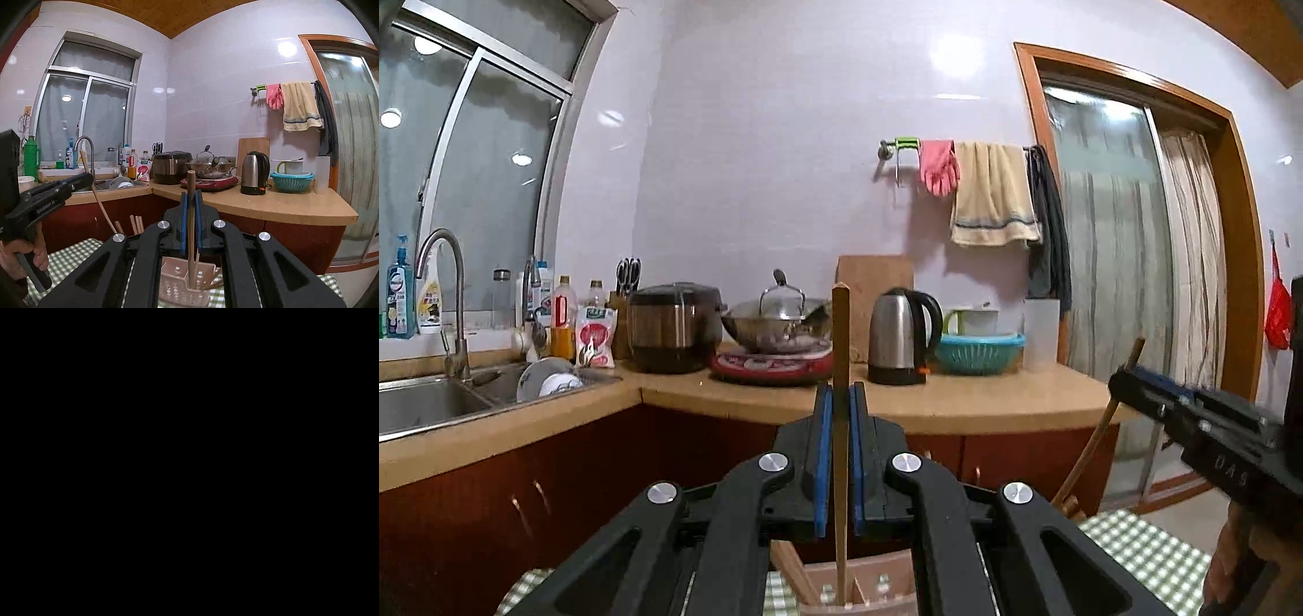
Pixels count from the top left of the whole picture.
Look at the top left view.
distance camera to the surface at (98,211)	65.0 centimetres
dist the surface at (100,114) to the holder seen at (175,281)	164.3 centimetres
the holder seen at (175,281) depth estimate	22.6 centimetres
